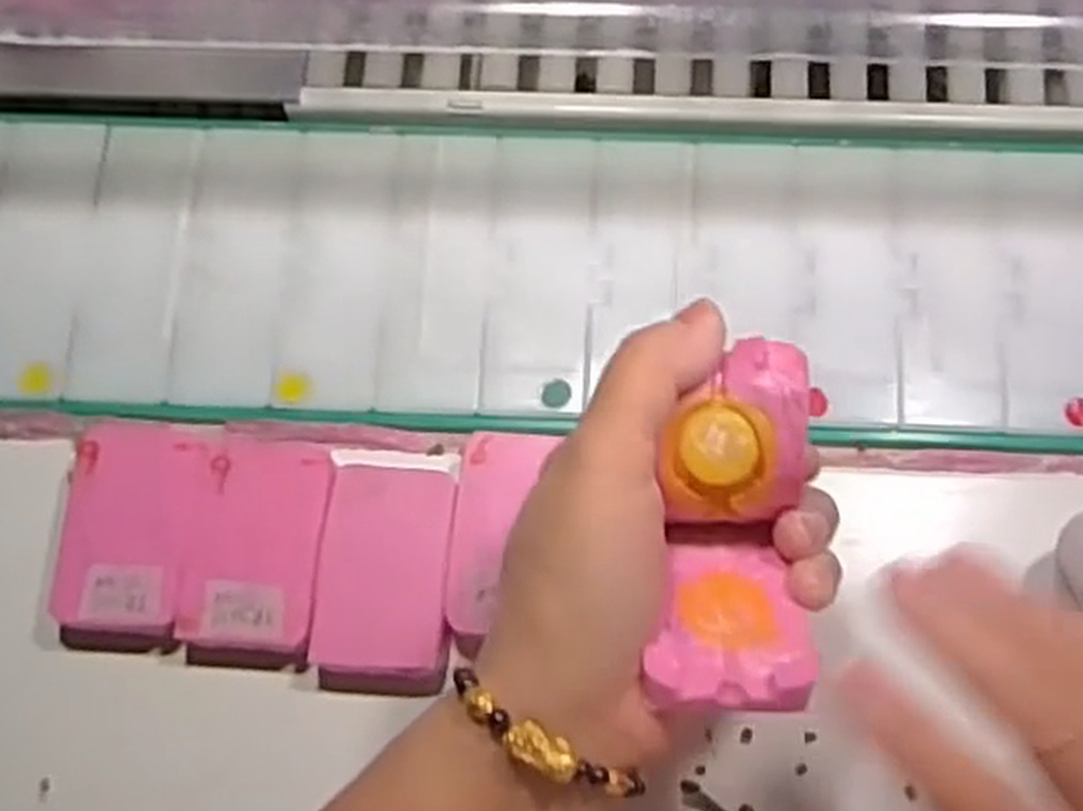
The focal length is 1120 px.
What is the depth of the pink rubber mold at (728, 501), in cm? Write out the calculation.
Opposite edges: (740, 338), (740, 711)
True size ≈ 10.1 cm
Apparent size = 711 - 338 = 373 px
Distance = focal length * true size / apparent size = 1120 * 10.1 / 373 = 30.3 cm
